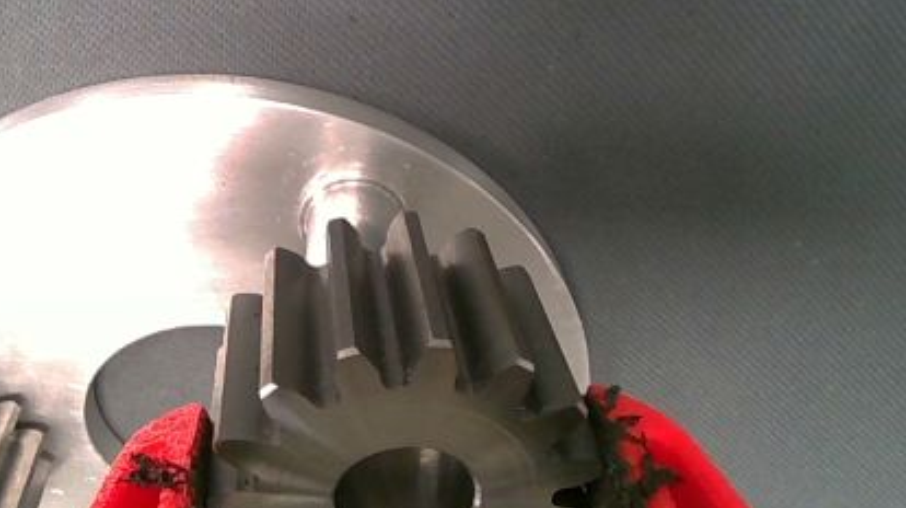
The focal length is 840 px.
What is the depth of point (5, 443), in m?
0.15
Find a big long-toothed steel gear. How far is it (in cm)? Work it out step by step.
Pixel: (399, 436)
Endpoints: (220, 457), (570, 378)
Size in pixels = √((570 − 220)² + (457 − 378)²) = 359 px
True size ≈ 3.6 cm
Depth = focal length × true size ÷ size in pixels = 840 × 3.6 ÷ 359 = 8.4 cm
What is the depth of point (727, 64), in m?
0.13
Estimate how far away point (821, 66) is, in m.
0.13
